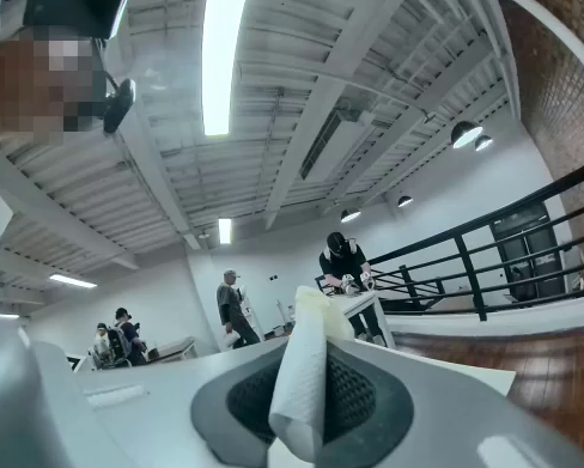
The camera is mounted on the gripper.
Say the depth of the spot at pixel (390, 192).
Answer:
approx. 202.8 inches
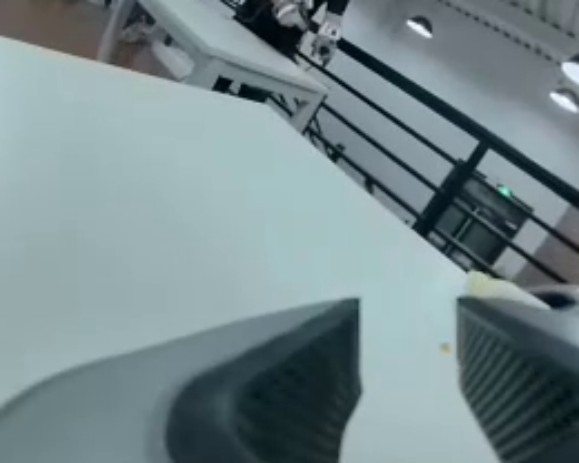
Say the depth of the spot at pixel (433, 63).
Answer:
approx. 153.1 inches
